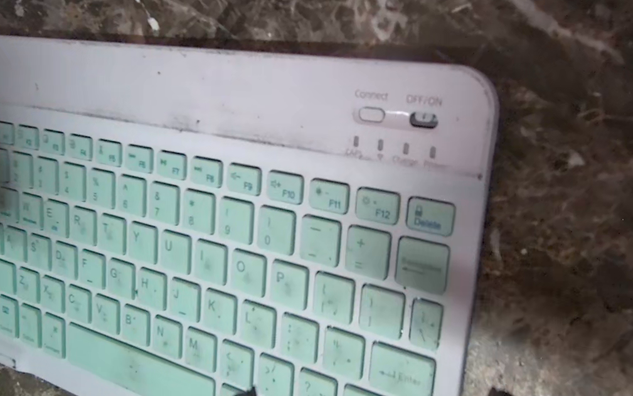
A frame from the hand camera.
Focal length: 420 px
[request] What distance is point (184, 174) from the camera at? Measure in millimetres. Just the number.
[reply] 163
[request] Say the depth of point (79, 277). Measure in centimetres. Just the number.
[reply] 19.7
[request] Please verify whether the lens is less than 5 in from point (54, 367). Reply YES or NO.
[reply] NO
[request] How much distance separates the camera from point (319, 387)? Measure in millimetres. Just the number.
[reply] 149
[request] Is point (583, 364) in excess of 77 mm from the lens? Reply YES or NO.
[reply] YES
